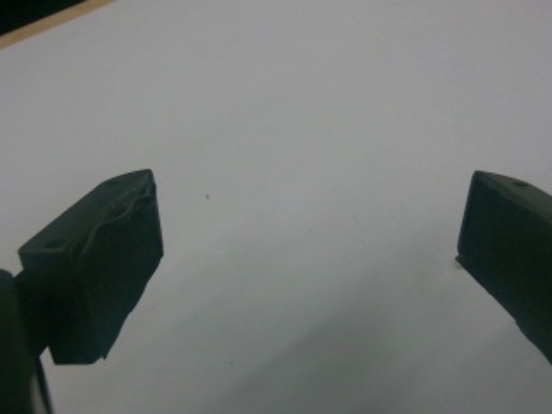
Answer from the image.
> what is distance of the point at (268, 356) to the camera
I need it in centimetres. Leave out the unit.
12.7
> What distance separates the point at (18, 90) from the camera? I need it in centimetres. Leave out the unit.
27.8
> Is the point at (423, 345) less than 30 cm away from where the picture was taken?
Yes.
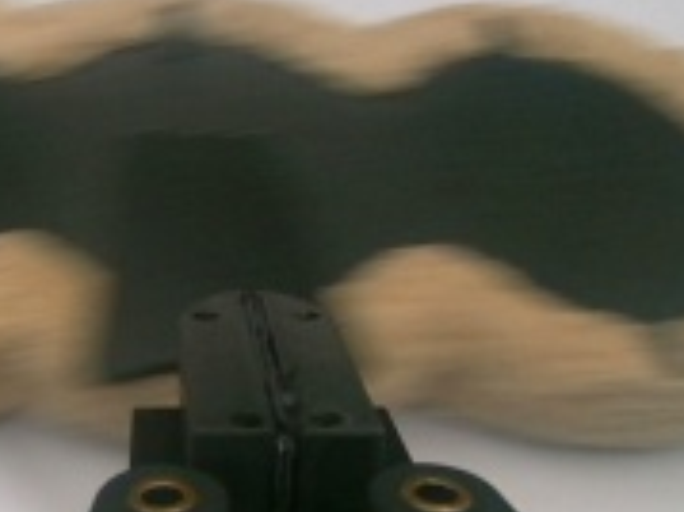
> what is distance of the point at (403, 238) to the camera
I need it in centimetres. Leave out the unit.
18.6
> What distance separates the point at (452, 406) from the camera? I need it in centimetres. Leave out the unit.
18.6
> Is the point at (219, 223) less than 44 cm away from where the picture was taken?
Yes.
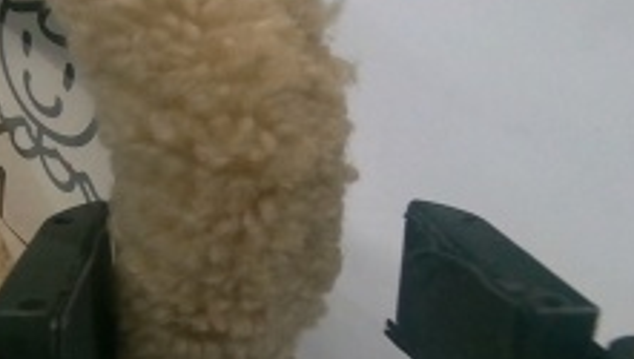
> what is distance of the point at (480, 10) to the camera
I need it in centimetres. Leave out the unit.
29.8
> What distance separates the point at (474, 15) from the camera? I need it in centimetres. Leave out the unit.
29.4
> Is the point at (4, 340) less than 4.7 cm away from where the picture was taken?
No.
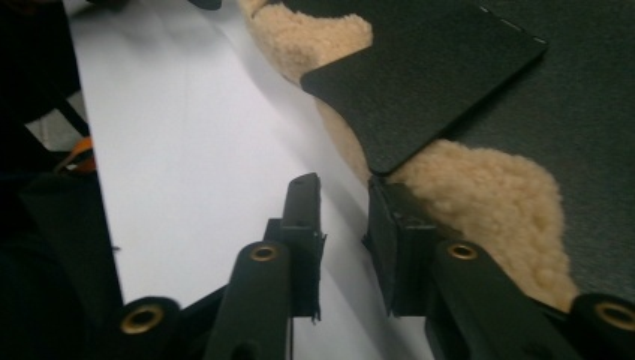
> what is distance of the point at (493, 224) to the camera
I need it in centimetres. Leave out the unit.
8.6
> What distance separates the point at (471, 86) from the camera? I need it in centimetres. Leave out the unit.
11.8
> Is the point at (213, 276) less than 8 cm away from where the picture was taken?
No.
